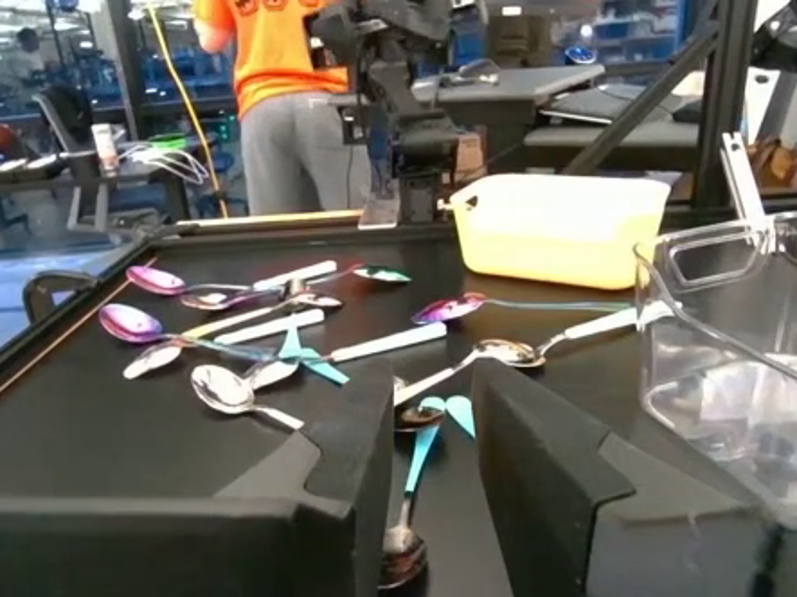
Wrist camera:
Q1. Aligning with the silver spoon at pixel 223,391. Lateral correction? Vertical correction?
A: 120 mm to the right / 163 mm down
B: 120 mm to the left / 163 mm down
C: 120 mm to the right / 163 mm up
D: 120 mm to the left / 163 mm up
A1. B: 120 mm to the left / 163 mm down

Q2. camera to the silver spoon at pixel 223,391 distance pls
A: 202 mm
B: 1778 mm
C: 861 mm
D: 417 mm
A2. D: 417 mm

